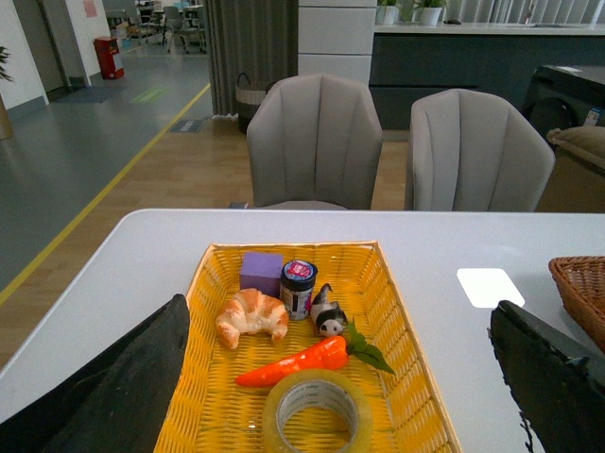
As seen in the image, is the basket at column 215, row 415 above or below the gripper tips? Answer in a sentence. The basket at column 215, row 415 appears below the gripper tips in the image.
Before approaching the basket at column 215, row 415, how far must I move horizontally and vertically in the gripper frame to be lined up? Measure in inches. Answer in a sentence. The in-plane displacement from the gripper axis to the basket at column 215, row 415 amounts to 4.1 inches to the left and 12.4 inches down.
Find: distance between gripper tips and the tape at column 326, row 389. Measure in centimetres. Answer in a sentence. The tape at column 326, row 389 lies roughly 34.1 centimetres from the fingertips.
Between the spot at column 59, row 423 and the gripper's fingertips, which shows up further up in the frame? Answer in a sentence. In the frame, the gripper's fingertips appear further up.
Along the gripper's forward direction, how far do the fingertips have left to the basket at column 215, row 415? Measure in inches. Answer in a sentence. Projected onto the approach axis, the distance from the fingertips to the basket at column 215, row 415 comes to 7.1 inches.
